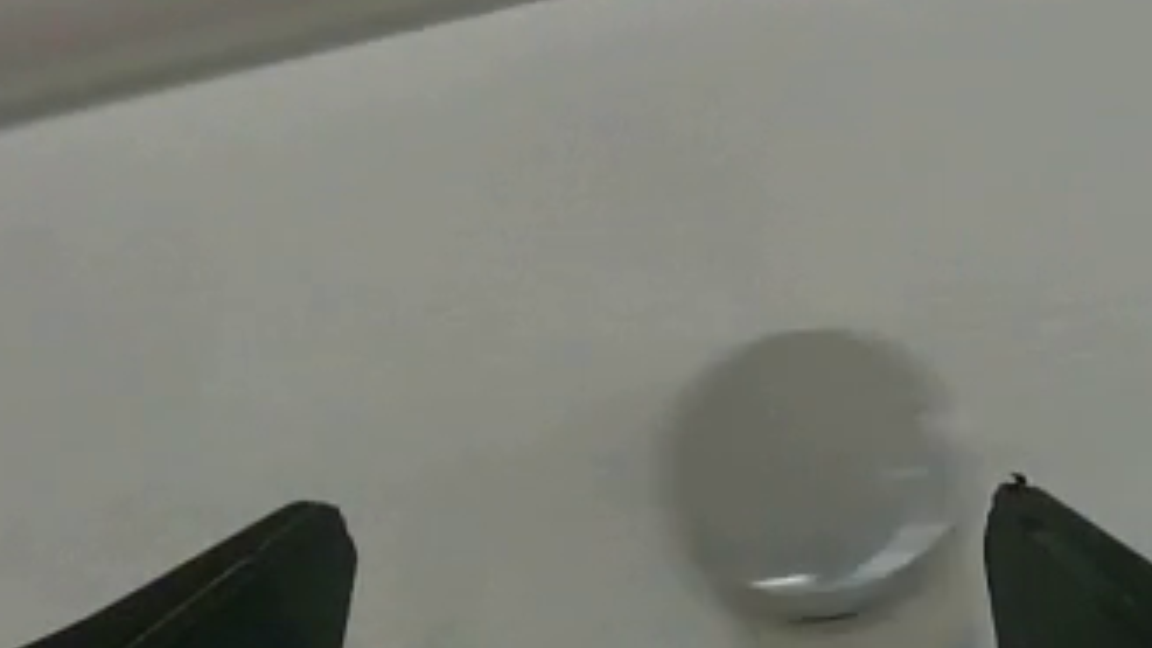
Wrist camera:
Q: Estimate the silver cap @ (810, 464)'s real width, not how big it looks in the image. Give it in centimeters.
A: around 5.3 cm
